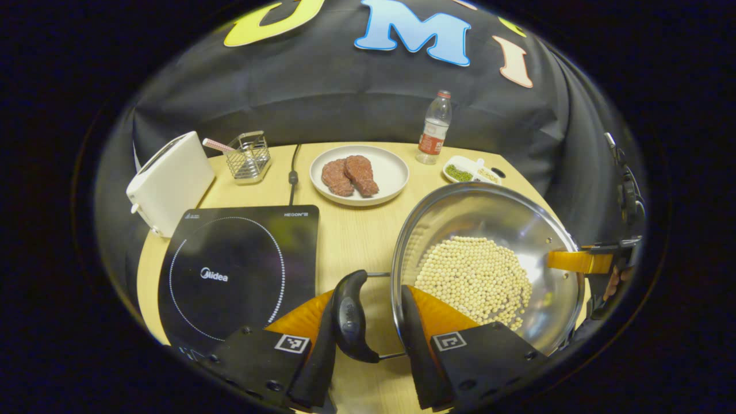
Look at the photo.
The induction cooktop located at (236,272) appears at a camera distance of 17cm.
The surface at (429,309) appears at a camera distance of 10cm.
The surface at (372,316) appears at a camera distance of 19cm.
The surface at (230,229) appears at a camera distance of 21cm.
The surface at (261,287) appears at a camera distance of 16cm.
